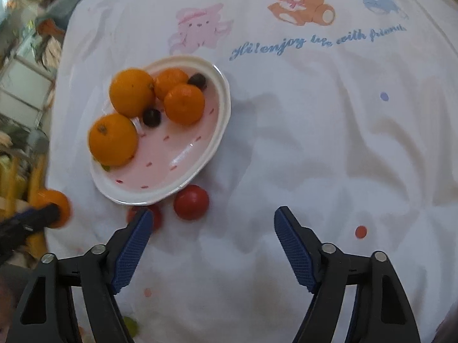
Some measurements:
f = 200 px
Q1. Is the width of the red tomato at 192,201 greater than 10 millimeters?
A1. Yes.

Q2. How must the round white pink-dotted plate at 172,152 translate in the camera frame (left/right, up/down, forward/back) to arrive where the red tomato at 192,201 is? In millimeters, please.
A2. Right by 27 millimeters / down by 43 millimeters / back by 51 millimeters.

